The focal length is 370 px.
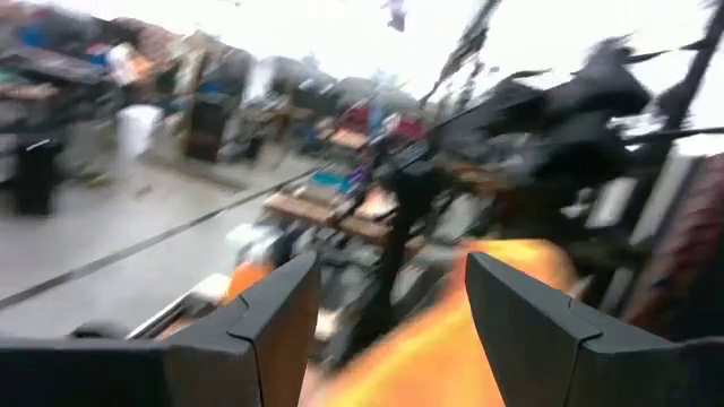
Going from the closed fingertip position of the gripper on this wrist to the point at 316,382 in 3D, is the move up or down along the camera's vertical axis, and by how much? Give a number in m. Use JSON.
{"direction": "down", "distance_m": 0.302}

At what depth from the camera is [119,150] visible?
15.633 ft

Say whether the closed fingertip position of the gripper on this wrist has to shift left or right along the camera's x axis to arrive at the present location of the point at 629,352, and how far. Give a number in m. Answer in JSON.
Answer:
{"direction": "right", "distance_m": 0.027}

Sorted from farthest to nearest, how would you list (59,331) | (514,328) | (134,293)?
1. (134,293)
2. (59,331)
3. (514,328)

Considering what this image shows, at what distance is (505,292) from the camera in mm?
82

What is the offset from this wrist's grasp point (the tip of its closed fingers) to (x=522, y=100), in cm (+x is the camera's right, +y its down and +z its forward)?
(15.4, -13.0, 27.1)

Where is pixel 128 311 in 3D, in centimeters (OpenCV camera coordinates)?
(-131.0, 58.2, 201.5)

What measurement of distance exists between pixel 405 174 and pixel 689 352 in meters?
0.57

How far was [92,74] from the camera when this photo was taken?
12.273 ft

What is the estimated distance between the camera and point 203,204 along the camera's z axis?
12.954ft

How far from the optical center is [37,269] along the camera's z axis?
2.17m

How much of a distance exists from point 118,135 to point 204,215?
7.083 ft

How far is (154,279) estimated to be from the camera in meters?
2.37

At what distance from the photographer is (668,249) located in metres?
2.45

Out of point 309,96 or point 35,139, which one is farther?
point 309,96

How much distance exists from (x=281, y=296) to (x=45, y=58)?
15.283ft

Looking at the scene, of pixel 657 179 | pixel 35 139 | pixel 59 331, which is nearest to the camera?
pixel 657 179

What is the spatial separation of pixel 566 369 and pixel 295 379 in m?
0.06

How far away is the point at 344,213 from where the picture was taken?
1850mm

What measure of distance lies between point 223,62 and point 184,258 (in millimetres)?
3425

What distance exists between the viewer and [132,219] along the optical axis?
123.13 inches

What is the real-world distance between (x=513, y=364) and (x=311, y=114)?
5.56 meters

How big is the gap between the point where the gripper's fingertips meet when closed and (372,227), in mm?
1701

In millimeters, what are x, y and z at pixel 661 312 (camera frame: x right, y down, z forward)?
(1797, 642, 2193)

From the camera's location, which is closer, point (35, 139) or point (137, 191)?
point (35, 139)

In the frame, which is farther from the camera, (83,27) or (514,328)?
(83,27)

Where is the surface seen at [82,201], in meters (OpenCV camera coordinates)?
(-2.495, -0.044, 3.203)
